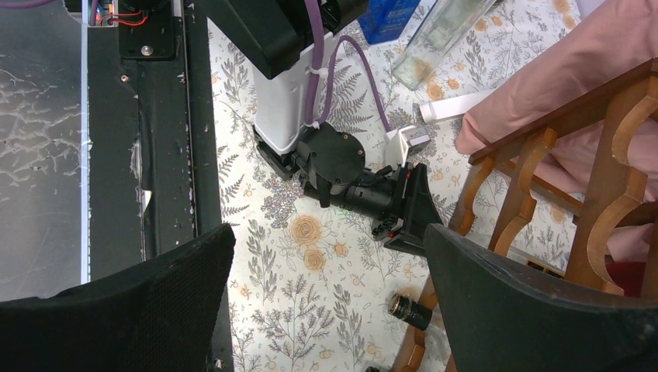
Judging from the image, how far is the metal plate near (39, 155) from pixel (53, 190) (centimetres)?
About 4.9 cm
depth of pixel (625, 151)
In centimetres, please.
About 27.5 cm
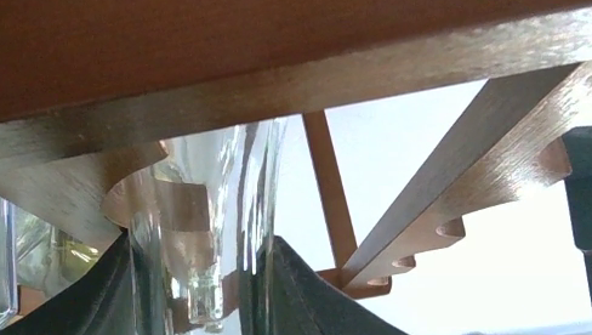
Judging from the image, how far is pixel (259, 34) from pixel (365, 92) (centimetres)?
About 2.3 cm
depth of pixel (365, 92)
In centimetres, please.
About 9.1 cm
